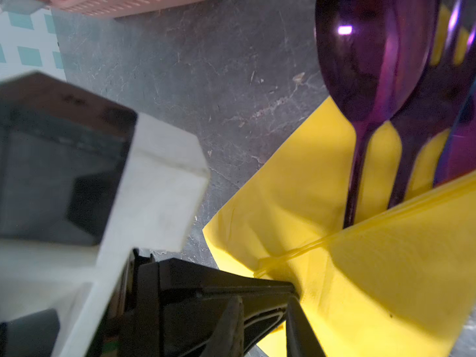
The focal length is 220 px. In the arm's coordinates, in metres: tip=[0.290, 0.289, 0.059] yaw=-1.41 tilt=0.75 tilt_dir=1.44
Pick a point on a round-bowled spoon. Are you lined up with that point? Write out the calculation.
Round-bowled spoon: pixel (373, 36)
Spot straight below the gripper: (310, 267)
Offset right in the picture ≈ 0.025 m
Offset up in the picture ≈ 0.099 m
Picture right, in the arm's axes = (cos(yaw), sin(yaw)) = (cos(-1.41), sin(-1.41)) = (0.160, -0.987)
Picture up, in the arm's axes = (-sin(yaw), cos(yaw)) = (0.987, 0.160)
Move = offset right × picture right + offset up × picture up = 0.025 × (0.160, -0.987) + 0.099 × (0.987, 0.160) = (0.102, -0.009) m
Target = tip + move = (0.290, 0.289) + (0.102, -0.009) = (0.392, 0.280) m
Length of the move = √(0.102² + (-0.009)²) = 0.102 m
Lined up (within 0.02 m)? 0.102 ≥ 0.02, so no
